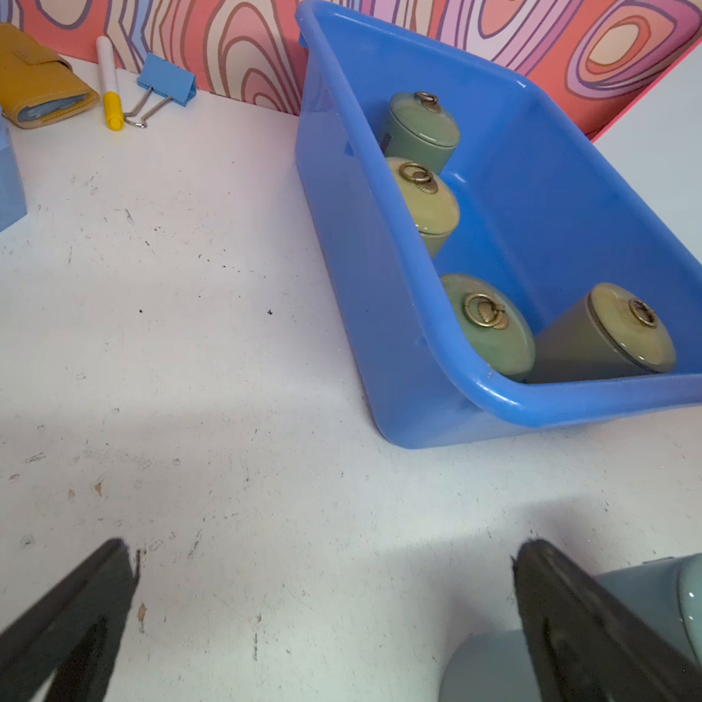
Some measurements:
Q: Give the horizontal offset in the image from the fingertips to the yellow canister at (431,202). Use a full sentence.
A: To line the gripper up with the yellow canister at (431,202), it needs to move 8.1 cm right.
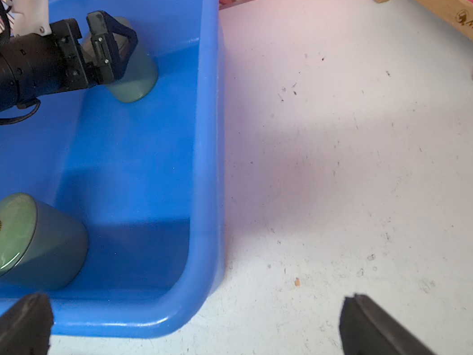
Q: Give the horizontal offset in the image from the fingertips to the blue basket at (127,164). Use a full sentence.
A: To line the gripper up with the blue basket at (127,164), it needs to move 10.1 cm left.
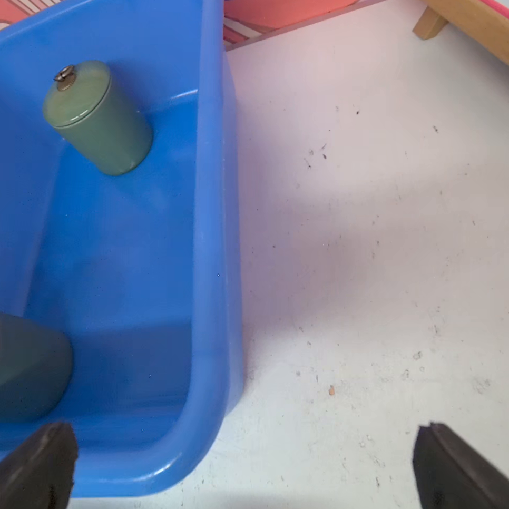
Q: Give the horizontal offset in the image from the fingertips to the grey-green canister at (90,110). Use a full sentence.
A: To line the gripper up with the grey-green canister at (90,110), it needs to move 16.0 cm left.
